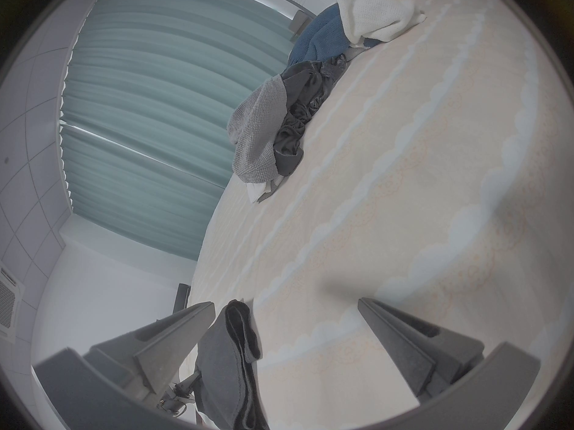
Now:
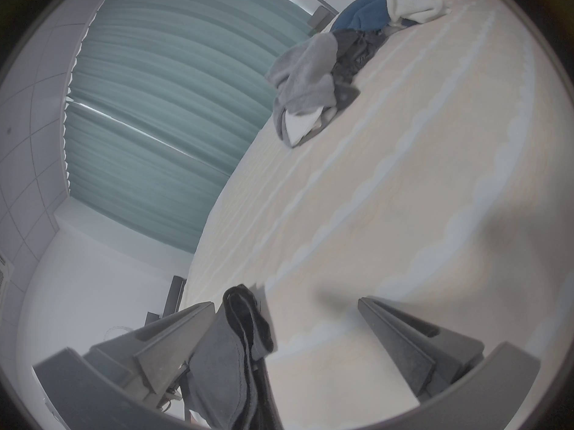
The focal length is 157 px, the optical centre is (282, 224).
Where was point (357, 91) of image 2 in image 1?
[301, 155]
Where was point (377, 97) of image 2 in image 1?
[308, 176]
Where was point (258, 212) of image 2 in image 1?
[232, 257]
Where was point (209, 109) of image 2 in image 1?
[200, 126]
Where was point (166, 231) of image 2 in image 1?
[169, 242]
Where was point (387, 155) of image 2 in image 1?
[291, 261]
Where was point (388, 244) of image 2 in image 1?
[274, 331]
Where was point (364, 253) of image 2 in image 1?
[266, 330]
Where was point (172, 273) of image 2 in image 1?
[178, 281]
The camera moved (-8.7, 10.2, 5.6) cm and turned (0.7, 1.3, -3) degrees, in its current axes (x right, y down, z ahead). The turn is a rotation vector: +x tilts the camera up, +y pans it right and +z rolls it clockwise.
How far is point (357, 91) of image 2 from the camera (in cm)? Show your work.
In image 1: (301, 155)
Lens distortion: too large to triangulate
Estimated depth ≈ 18.2 cm
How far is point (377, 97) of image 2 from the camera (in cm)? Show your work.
In image 1: (308, 176)
Lens distortion: too large to triangulate
Estimated depth ≈ 14.6 cm
